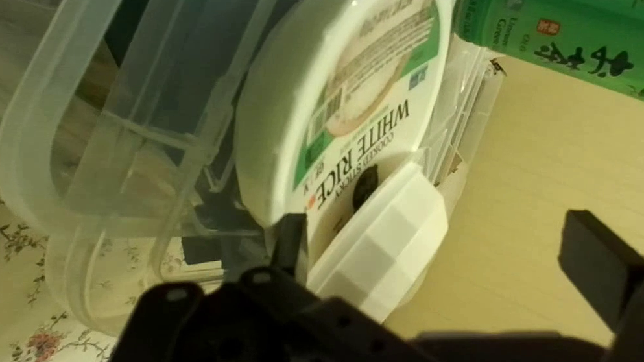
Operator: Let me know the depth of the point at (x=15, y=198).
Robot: Approx. 0.137m
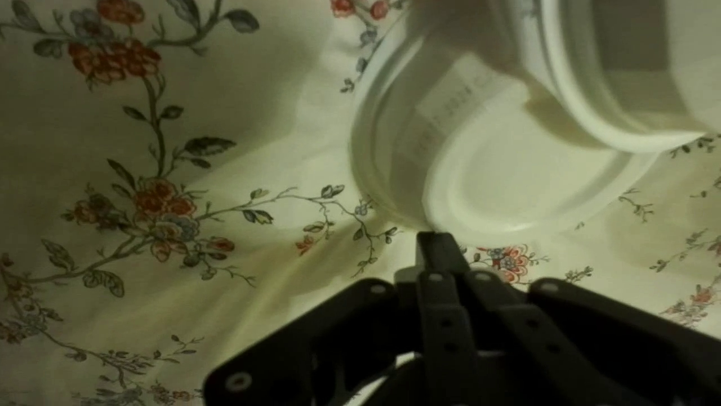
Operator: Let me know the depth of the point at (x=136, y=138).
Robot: Approx. 0.135m
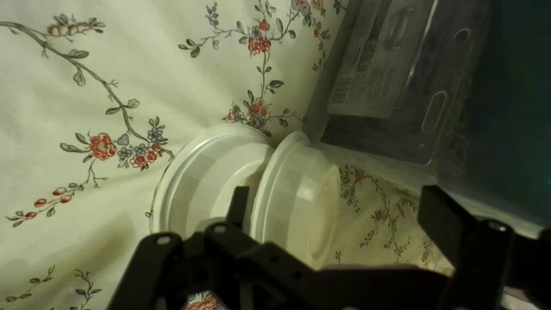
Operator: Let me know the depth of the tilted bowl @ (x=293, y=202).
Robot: Approx. 0.227m
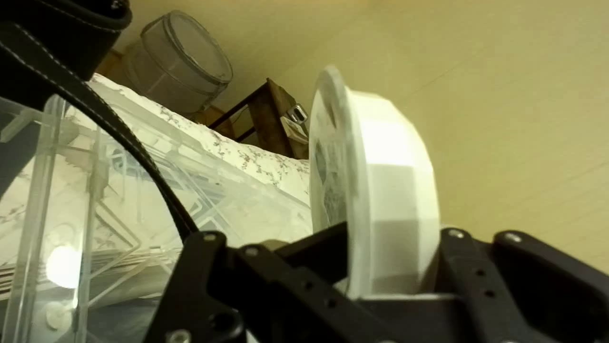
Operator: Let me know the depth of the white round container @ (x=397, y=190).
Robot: Approx. 0.115m
